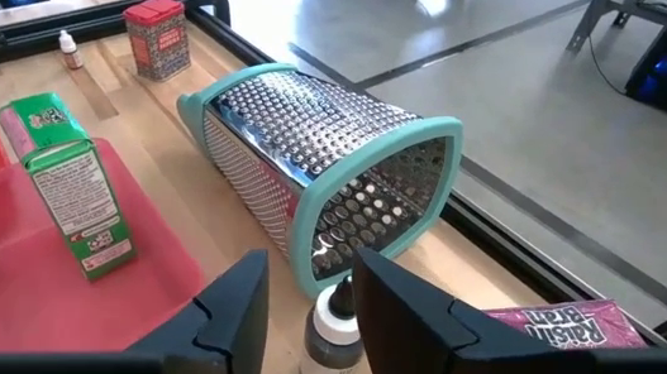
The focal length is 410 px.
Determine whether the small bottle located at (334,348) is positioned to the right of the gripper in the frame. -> yes
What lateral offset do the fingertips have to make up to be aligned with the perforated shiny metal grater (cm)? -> right: 2.3 centimetres
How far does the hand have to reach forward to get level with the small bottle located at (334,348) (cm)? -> 7.3 centimetres
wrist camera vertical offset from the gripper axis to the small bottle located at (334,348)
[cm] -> down: 8.8 centimetres
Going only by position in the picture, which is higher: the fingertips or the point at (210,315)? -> the fingertips
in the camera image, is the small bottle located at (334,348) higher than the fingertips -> no
